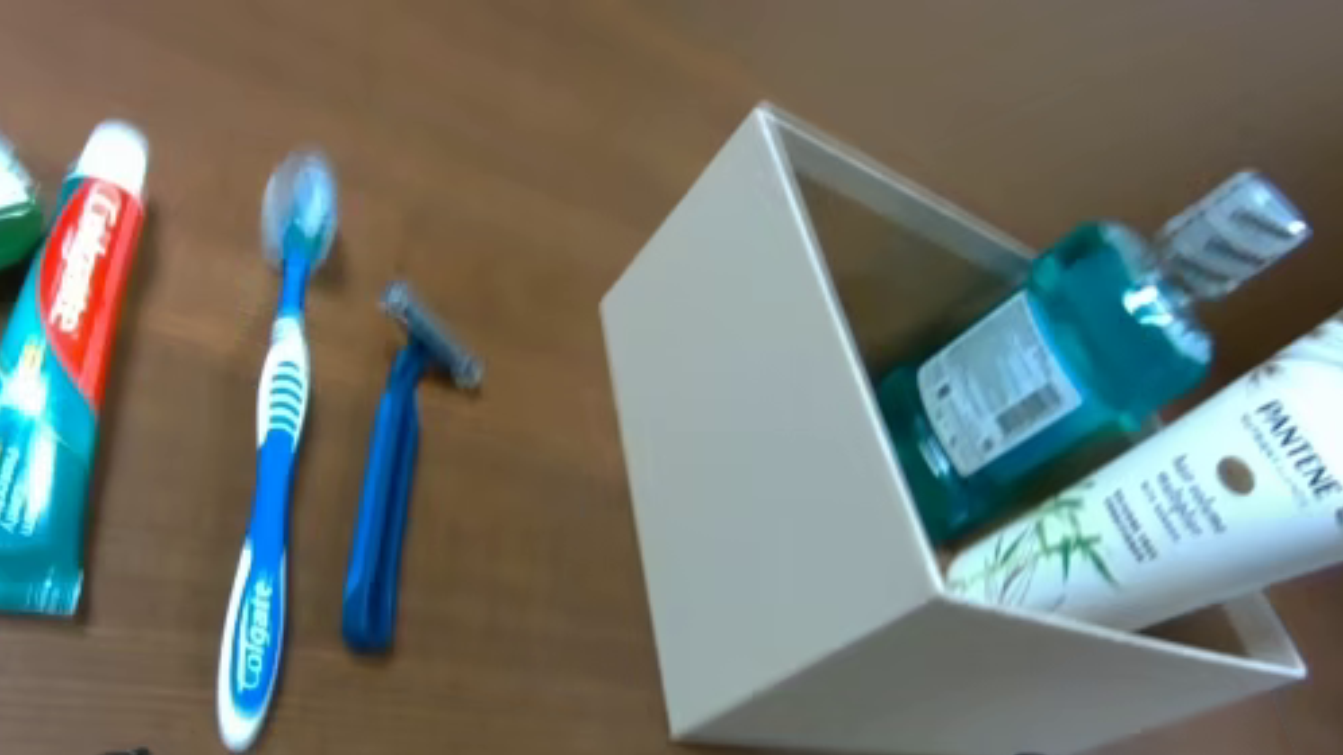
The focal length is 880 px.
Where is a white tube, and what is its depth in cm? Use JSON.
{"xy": [1285, 484], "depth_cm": 25.2}
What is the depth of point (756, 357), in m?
0.26
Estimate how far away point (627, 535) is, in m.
0.30
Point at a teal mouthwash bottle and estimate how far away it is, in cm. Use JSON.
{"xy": [1045, 386], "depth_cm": 33.3}
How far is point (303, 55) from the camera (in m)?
0.35
